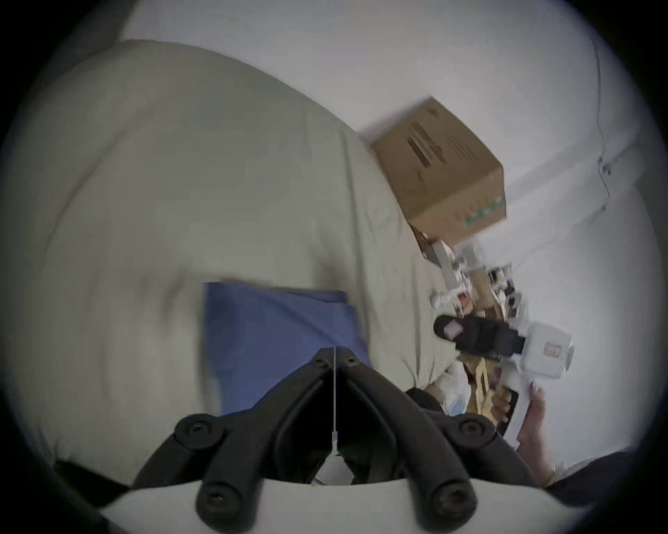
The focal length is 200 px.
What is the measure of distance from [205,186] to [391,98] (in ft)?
3.514

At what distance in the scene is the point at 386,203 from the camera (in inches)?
27.17

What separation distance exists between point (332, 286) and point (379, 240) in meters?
0.249

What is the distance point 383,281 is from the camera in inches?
17.23

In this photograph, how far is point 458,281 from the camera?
90.6 centimetres

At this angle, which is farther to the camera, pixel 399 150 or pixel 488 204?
pixel 399 150

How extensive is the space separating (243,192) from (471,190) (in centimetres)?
82.2

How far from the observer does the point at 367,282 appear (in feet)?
1.266

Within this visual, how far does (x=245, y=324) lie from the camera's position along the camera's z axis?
19.0 cm

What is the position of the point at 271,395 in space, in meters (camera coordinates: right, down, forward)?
(-0.024, 0.050, 0.064)

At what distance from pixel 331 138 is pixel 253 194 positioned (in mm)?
496

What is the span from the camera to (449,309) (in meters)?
0.784

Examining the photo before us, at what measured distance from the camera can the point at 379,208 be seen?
612mm

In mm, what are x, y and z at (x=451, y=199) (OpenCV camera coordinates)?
(485, -286, 695)

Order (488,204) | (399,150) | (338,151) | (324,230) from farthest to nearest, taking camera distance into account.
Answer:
(399,150) > (488,204) > (338,151) > (324,230)

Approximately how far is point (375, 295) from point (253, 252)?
253 millimetres

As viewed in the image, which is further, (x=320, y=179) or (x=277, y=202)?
(x=320, y=179)

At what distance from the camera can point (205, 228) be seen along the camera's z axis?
0.654 ft

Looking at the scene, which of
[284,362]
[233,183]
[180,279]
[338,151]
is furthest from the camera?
[338,151]

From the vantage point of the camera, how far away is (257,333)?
7.70 inches

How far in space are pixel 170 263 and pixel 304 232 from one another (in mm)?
206

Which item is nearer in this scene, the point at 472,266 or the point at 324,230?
the point at 324,230

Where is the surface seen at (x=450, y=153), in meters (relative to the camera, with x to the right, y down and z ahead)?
(0.514, -0.508, 0.688)
